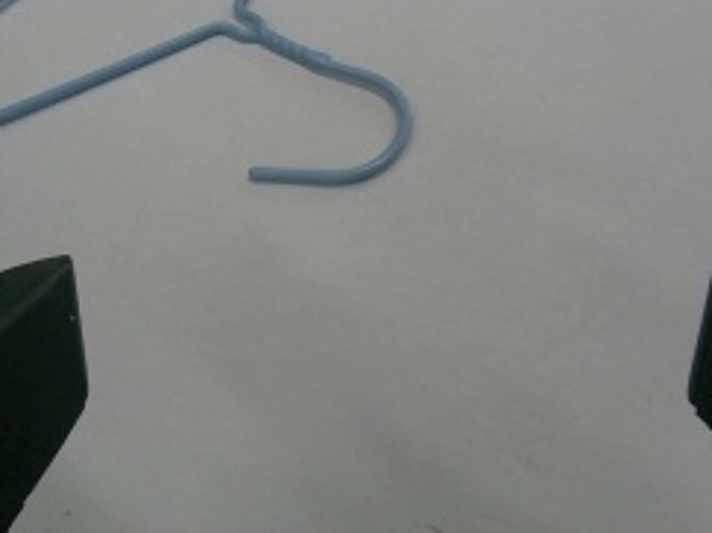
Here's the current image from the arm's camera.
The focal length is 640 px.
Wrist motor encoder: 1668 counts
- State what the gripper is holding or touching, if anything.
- The gripper doesn't appear to be holding anything.
- I wonder if pixel (414, 341) is further away from the camera than the hook at (402, 121). Write 1 for yes and 0 for no.
- 0
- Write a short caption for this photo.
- Blue wire hanger on a pale surface
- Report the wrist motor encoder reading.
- 1668 counts
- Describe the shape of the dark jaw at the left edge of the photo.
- It is an angular, wedge-like block with straight edges.
- Estimate the distance that separates the hook at (402, 121) and pixel (414, 27). In m, please.
- approx. 0.048 m
